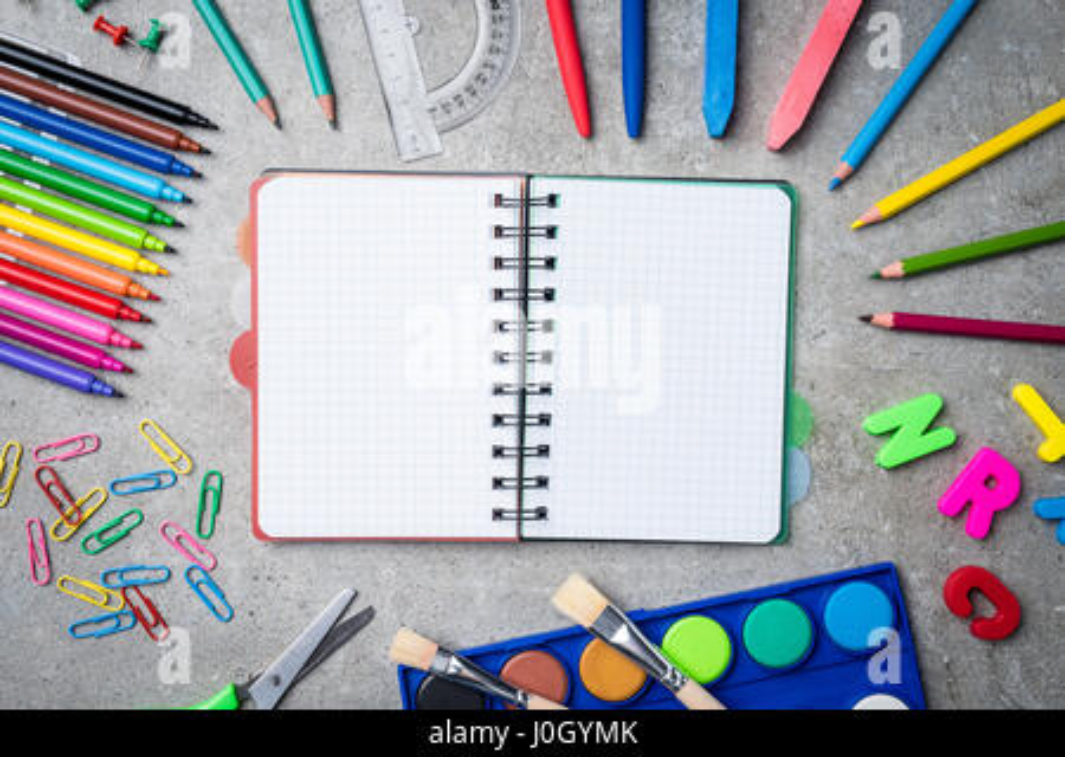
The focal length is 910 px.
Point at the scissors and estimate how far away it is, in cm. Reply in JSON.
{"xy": [294, 658], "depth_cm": 37.6}
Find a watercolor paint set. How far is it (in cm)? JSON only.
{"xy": [723, 654], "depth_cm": 37.3}
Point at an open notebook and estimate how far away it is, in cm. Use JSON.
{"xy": [521, 358], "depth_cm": 36.8}
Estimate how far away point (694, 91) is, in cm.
36.9
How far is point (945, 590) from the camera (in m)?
0.378
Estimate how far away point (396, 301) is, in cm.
36.7
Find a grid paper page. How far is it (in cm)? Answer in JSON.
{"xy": [379, 358], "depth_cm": 36.9}
